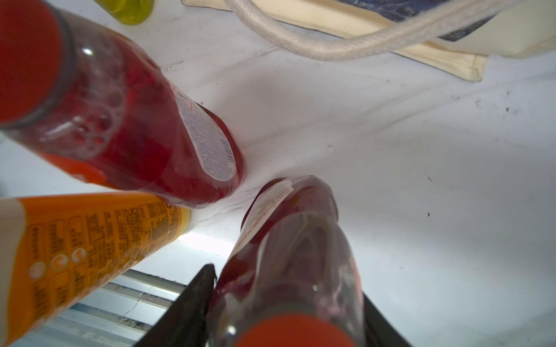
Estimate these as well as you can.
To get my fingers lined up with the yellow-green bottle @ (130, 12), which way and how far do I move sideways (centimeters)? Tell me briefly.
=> Should be 16.7 centimeters left.
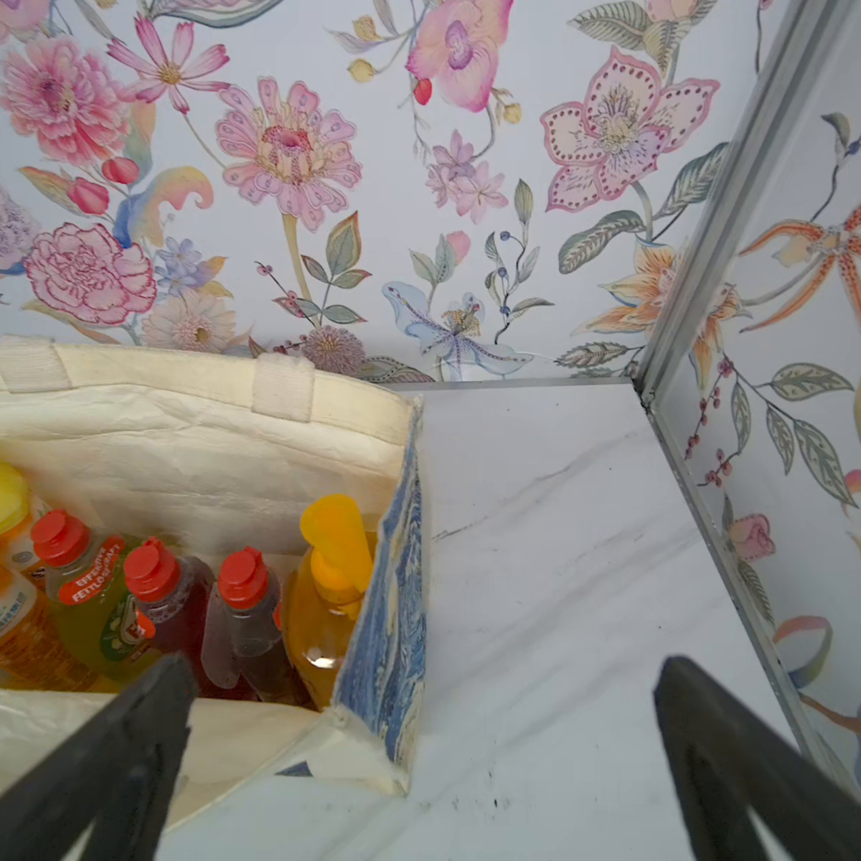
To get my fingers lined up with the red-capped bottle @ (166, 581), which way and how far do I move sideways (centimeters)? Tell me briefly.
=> Should be 16.0 centimeters left.
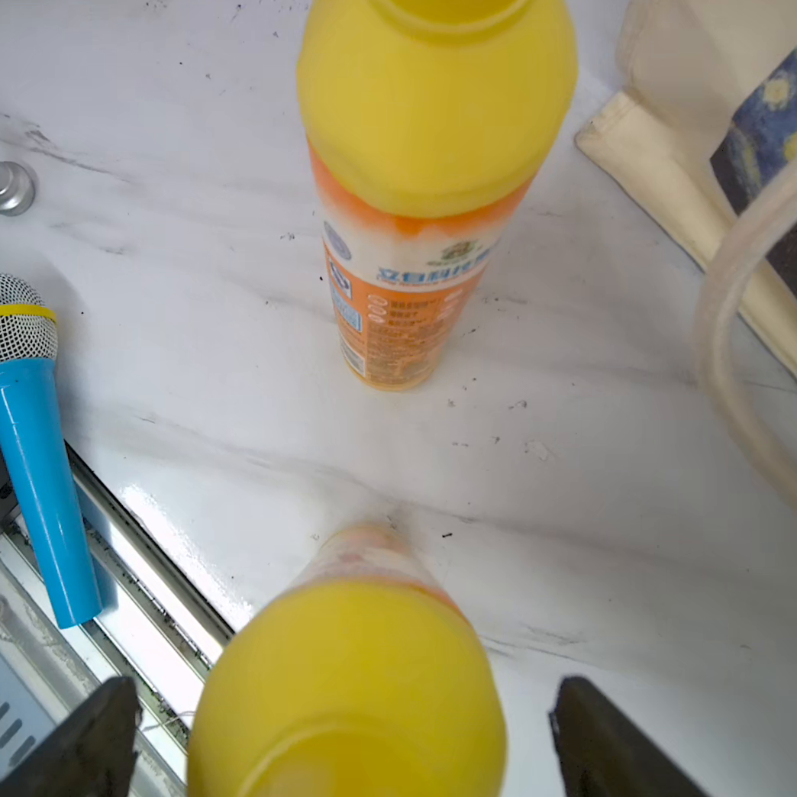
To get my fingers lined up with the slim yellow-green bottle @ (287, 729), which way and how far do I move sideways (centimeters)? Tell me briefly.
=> Should be 0.8 centimeters left.
